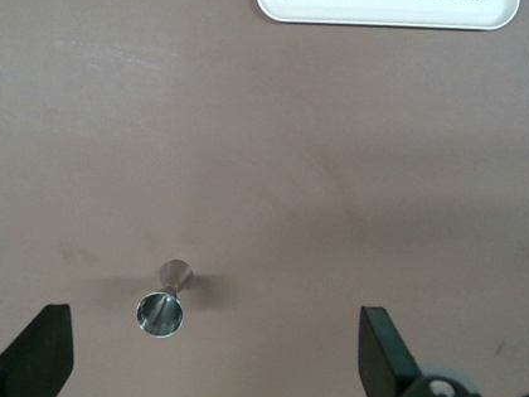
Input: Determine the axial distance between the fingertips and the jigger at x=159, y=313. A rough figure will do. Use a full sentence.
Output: The gripper's remaining advance to be level with the jigger at x=159, y=313 is 13 in.
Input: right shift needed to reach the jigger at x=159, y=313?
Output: Nope.
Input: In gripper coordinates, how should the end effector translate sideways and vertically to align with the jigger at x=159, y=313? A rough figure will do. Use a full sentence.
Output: To line the gripper up with the jigger at x=159, y=313 in its own frame, it should move 3 in left and 5 in down.
